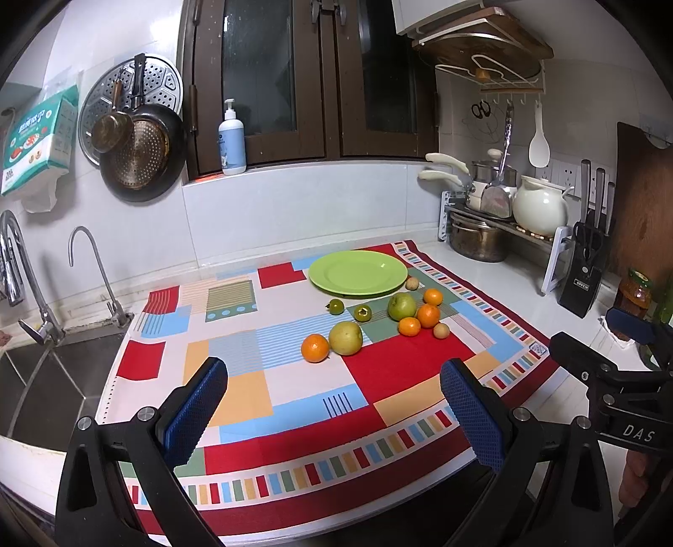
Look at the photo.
Need depth of the yellow-green pear-like fruit at (x=345, y=338) from the camera. Use centimetres. Tell me briefly.
34.9 centimetres, roughly.

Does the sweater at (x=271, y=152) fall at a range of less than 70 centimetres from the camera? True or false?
I can't spot any sweater.

Say whether the patchwork cloth at (x=295, y=379) sits closer to the lens than the point at (x=470, y=425) does. True or false?
False

What's the distance from my viewpoint to the empty green plate (centimetres)? Tell me briefly.
About 59.3 centimetres from the camera.

